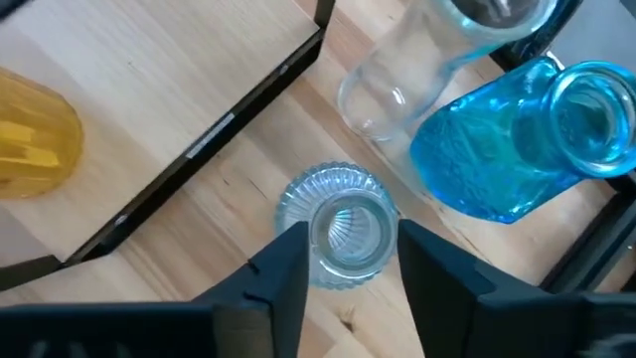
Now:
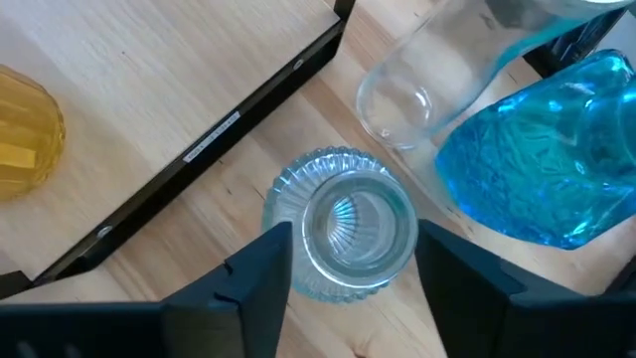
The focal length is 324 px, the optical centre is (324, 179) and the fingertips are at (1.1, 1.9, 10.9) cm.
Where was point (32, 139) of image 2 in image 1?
[56, 143]
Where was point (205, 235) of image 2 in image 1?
[207, 222]
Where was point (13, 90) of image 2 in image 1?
[38, 102]
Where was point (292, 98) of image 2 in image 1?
[280, 98]
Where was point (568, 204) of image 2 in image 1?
[509, 187]
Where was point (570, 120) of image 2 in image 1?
[507, 118]
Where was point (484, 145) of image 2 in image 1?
[442, 139]
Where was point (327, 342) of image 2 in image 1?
[321, 316]
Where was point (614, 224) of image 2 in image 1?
[544, 201]
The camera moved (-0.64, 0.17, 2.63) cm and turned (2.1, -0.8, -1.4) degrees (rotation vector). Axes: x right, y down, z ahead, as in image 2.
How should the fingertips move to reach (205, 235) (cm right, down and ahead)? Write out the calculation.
Match in image 1: (207, 222)
Lens distortion: small
Corrected for the turn = (207, 222) rotated by (-2.1, 0.8, 1.4) degrees = (210, 231)
Disparity in x = 210 − 205 = 5 px, too small to triangulate
Estimated depth ≈ 19.9 cm
Right of the camera = (x − centre x) × depth / focal length = (205 − 324) × 19.9 / 324 = -7.3 cm
Down from the camera = (y − centre y) × depth / focal length = (235 − 179) × 19.9 / 324 = 3.4 cm
Offset = (right, down, depth) − fingertips = (-7.3, 3.4, 19.9) − (1.1, 1.9, 10.9) = (-8.4, 1.5, 9.0) cm
Would closing now pinch that exact spot? no
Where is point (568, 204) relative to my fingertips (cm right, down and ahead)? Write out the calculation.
Match in image 1: (509, 187)
Lens distortion: small
Corrected for the turn = (509, 187) rotated by (-2.1, 0.8, 1.4) degrees = (515, 204)
Disparity in x = 515 − 568 = -53 px
Pixels from centre = 515 − 324 = 191 px
Depth = (focal length × move right − pixels from centre × move ahead) / disparity = (324 × (-0.64) − 191 × 2.63) / (-53) = (-207.36 − 502.33) / (-53) = -709.69 / (-53) = 13.4 cm
Right of the camera = (x − centre x) × depth / focal length = (568 − 324) × 13.4 / 324 = 10.1 cm
Down from the camera = (y − centre y) × depth / focal length = (204 − 179) × 13.4 / 324 = 1.0 cm
Offset = (right, down, depth) − fingertips = (10.1, 1.0, 13.4) − (1.1, 1.9, 10.9) = (9.0, -0.9, 2.5) cm
Would closing now pinch that exact spot? no
